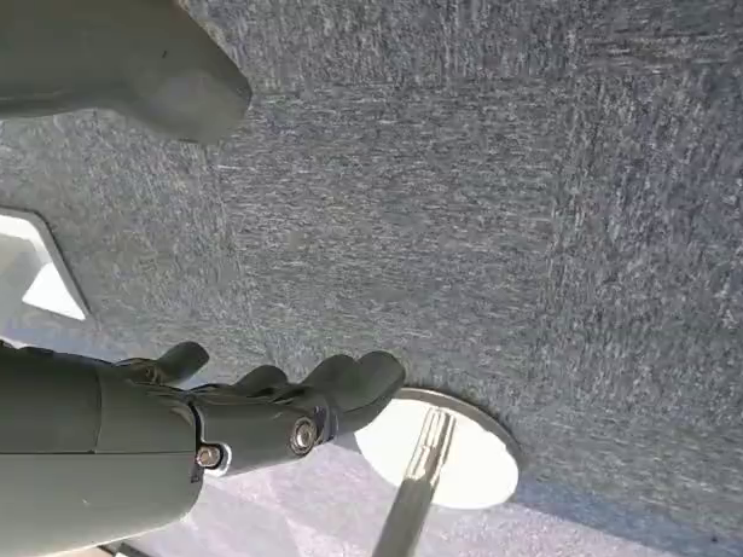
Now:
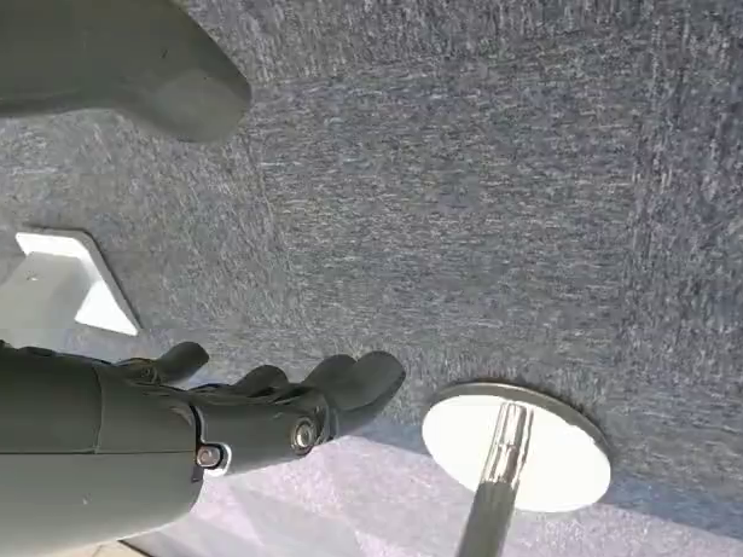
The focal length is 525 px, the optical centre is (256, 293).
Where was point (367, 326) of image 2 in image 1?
[310, 328]
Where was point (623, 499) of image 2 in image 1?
[528, 499]
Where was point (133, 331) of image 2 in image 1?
[81, 316]
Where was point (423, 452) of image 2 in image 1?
[354, 449]
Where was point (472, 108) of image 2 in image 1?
[417, 136]
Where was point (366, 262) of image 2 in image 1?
[312, 268]
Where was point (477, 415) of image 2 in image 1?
[405, 417]
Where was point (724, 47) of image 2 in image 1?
[631, 110]
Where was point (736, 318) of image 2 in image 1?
[629, 345]
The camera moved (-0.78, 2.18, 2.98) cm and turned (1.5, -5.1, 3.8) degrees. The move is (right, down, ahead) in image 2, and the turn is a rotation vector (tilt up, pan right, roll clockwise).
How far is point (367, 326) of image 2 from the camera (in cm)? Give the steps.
Same point in image 1: (310, 328)
Lens distortion: small
With the camera's turn undone = (310, 328) rotated by (-1.5, 5.1, -3.8) degrees = (361, 337)
Parallax in y = 337 − 326 = 11 px
Pixels from centre = 337 − 293 = 44 px
Depth = (focal length × move down − pixels from centre × move ahead) ÷ parallax = (525 × 2.18 − 44 × 2.98) ÷ 11 = (1144.5 − 131.12) ÷ 11 = 1013.38 ÷ 11 = 92.1 cm
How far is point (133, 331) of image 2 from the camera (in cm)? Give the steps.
Same point in image 1: (81, 316)
Lens distortion: small
With the camera's turn undone = (81, 316) rotated by (-1.5, 5.1, -3.8) degrees = (134, 339)
Parallax in y = 339 − 331 = 8 px, too small to triangulate
Depth ≈ 134.0 cm
